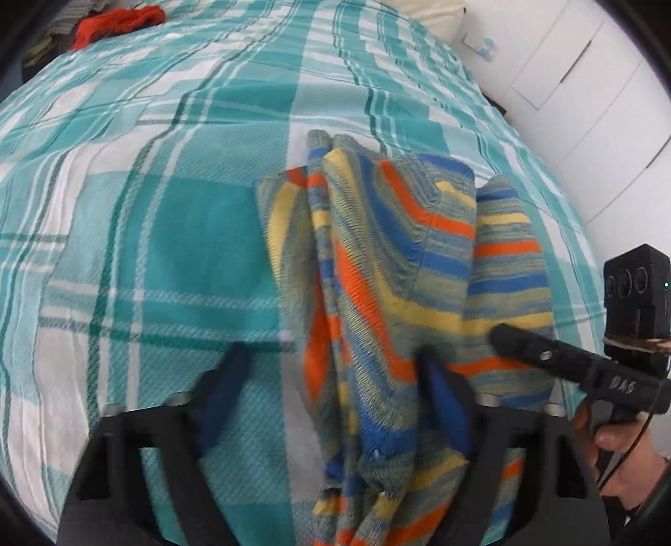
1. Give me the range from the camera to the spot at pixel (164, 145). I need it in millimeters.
Around 126 mm
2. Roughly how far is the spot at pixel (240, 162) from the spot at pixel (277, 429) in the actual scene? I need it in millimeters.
Around 150 mm
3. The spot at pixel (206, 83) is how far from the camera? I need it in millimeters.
Around 179 mm
